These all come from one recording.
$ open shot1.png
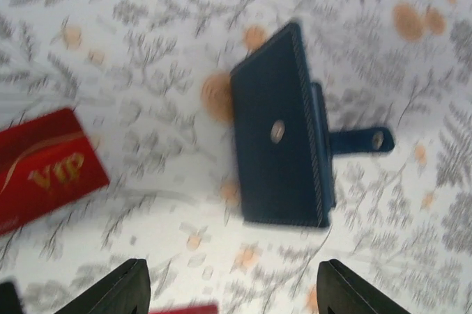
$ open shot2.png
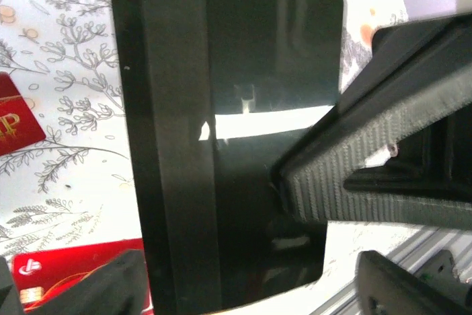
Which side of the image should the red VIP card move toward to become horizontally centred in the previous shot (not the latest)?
right
